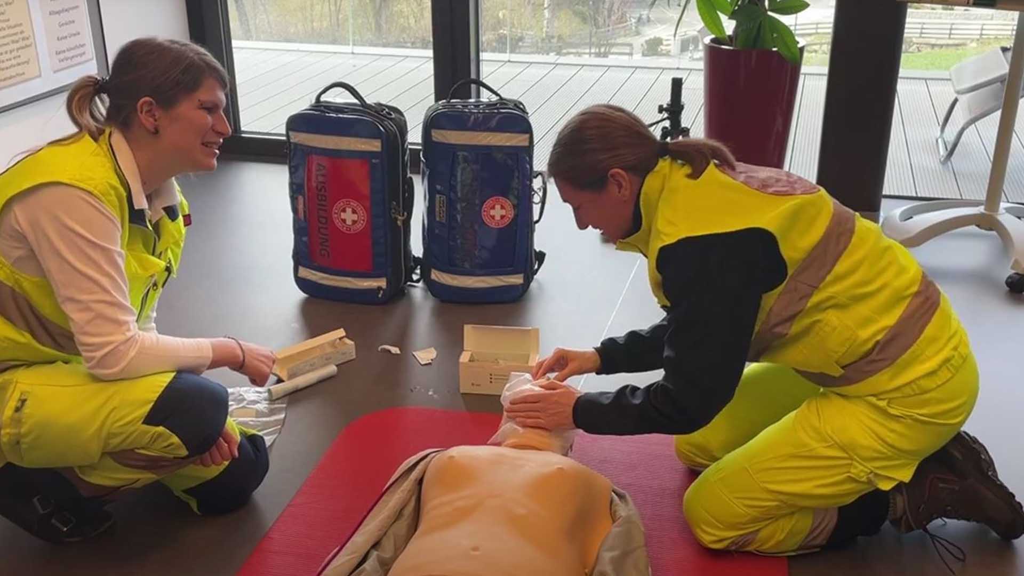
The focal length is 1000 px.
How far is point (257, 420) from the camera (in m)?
2.365
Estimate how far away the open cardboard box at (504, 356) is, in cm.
247.1
